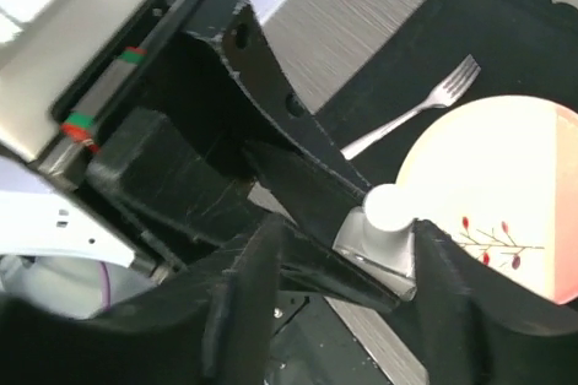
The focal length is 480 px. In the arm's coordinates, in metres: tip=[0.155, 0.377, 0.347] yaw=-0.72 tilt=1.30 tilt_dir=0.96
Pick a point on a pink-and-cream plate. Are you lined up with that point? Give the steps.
Pink-and-cream plate: pixel (525, 186)
Where the gripper would land if lowered straight down: (364, 243)
Gap right in the image ≈ 0.046 m
Gap up in the image ≈ 0.122 m
Image right, in the arm's axes = (cos(yaw), sin(yaw)) = (cos(-0.72), sin(-0.72)) = (0.752, -0.659)
Image up, in the arm's axes = (-sin(yaw), cos(yaw)) = (0.659, 0.752)
Move = gap right × image right + gap up × image up = 0.046 × (0.752, -0.659) + 0.122 × (0.659, 0.752) = (0.115, 0.061) m
Target = tip + move = (0.155, 0.377) + (0.115, 0.061) = (0.270, 0.438) m
Length of the move = √(0.115² + 0.061²) = 0.130 m
Lined up (within 0.02 m)? 0.130 ≥ 0.02, so no
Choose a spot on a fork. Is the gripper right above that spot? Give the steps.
Fork: pixel (415, 113)
Where the gripper would land if lowered straight down: (364, 243)
Gap right in the image ≈ -0.055 m (as if seen from straight overhead; perspective puts the point's pixel right of the landing spot)
Gap up in the image ≈ 0.220 m
Image right, in the arm's axes = (cos(yaw), sin(yaw)) = (cos(-0.72), sin(-0.72)) = (0.752, -0.659)
Image up, in the arm's axes = (-sin(yaw), cos(yaw)) = (0.659, 0.752)
Move = gap right × image right + gap up × image up = -0.055 × (0.752, -0.659) + 0.220 × (0.659, 0.752) = (0.104, 0.202) m
Target = tip + move = (0.155, 0.377) + (0.104, 0.202) = (0.259, 0.579) m
Length of the move = √(0.104² + 0.202²) = 0.227 m
Lined up (within 0.02 m)? 0.227 ≥ 0.02, so no
